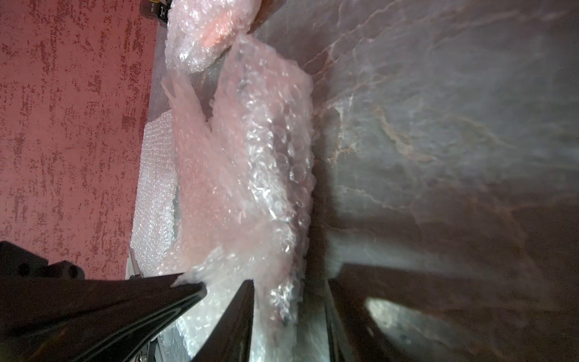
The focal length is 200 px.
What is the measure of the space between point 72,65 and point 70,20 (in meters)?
0.096

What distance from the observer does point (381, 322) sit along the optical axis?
0.270 ft

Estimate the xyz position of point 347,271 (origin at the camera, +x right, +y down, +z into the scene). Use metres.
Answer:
(0.029, 0.041, 0.095)

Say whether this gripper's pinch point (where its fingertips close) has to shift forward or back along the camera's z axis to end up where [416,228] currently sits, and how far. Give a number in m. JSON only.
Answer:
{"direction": "back", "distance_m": 0.019}

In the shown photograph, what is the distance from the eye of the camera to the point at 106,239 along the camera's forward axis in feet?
1.936

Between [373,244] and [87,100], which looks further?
[87,100]

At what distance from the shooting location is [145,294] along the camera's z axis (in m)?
0.093

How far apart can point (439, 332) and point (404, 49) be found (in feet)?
0.325

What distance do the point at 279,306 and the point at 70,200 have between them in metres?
0.699

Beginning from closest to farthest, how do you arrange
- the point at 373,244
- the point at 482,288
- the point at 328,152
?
the point at 482,288
the point at 373,244
the point at 328,152

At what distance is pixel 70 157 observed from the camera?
0.515 meters

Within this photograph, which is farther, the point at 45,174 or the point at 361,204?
the point at 45,174

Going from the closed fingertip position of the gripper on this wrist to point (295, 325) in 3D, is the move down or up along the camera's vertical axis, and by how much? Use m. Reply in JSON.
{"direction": "down", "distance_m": 0.027}

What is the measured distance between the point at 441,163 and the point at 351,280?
0.059 metres

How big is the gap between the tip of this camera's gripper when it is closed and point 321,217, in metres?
0.038

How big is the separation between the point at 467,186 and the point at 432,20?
5.9 centimetres

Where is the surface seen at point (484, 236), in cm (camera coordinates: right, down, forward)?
(6.1, 1.7, 6.2)

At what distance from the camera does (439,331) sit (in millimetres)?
69

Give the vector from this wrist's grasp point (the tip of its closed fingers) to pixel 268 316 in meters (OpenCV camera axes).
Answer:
(-0.010, 0.018, 0.011)

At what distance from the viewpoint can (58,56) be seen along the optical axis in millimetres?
478

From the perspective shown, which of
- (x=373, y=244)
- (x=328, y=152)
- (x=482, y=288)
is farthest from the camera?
(x=328, y=152)

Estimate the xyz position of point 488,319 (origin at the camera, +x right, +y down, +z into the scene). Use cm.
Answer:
(6.1, 4.0, 6.1)

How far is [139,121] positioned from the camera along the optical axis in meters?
0.600

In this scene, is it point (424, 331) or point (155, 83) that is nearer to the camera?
point (424, 331)

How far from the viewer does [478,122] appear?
0.065m

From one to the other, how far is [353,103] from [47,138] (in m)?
0.720

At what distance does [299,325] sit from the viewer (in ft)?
0.371
